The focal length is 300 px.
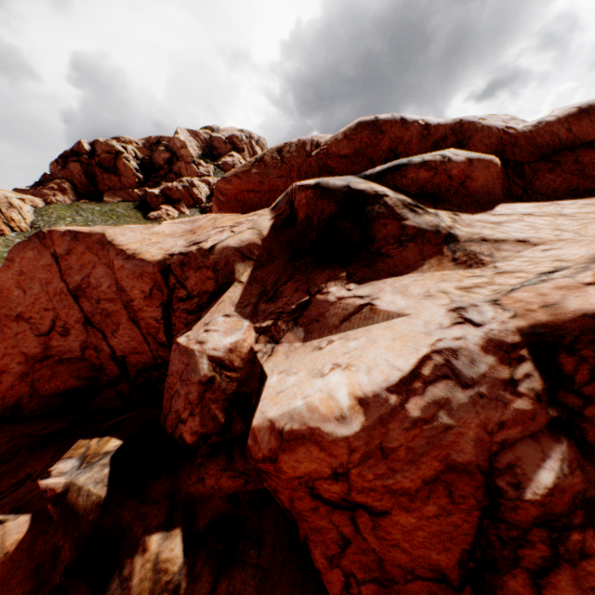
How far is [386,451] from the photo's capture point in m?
6.15

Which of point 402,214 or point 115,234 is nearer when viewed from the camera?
point 402,214

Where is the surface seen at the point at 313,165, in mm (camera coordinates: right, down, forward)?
(1137, -9261, 20797)

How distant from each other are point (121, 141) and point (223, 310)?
76120 mm

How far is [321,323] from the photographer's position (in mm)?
11281

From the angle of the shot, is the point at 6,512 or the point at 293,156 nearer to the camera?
the point at 6,512

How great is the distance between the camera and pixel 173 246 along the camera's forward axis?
55.5 ft

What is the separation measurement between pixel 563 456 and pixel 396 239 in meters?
8.99

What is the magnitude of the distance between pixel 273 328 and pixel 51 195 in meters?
62.3

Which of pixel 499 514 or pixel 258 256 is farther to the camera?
pixel 258 256

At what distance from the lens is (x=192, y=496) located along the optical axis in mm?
9570

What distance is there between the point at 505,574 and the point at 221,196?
25.8 metres

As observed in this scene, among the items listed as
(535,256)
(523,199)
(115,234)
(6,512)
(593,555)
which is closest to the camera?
(593,555)

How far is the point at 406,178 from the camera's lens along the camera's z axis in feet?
49.8

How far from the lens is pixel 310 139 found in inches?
895

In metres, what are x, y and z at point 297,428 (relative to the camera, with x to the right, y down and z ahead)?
(-0.01, 2.98, 6.78)

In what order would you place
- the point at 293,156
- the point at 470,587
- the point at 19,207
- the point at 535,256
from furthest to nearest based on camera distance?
the point at 19,207 > the point at 293,156 > the point at 535,256 > the point at 470,587

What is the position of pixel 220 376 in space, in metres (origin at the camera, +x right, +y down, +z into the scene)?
(-2.73, 2.82, 10.57)

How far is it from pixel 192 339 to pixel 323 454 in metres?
7.19

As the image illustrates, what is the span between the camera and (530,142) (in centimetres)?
1680

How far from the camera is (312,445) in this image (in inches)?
250

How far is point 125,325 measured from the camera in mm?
17203

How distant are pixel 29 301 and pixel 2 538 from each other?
41.9 ft
